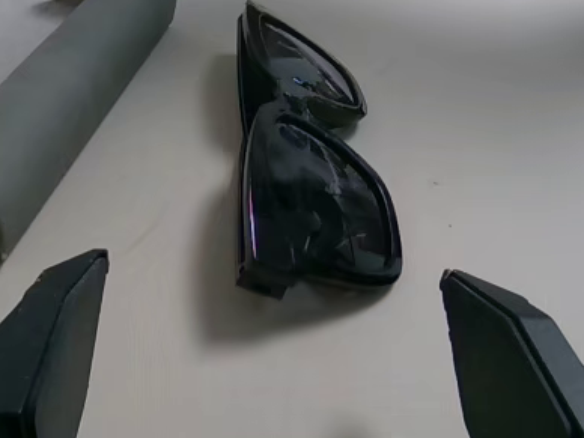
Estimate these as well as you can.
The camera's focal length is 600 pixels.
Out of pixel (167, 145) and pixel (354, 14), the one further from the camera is pixel (354, 14).
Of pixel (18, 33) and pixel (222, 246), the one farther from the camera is pixel (18, 33).
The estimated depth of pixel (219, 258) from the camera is 0.179m.
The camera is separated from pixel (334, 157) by 0.195m.
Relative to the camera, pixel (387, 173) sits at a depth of 0.224m.
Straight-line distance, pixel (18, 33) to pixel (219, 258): 0.144m.
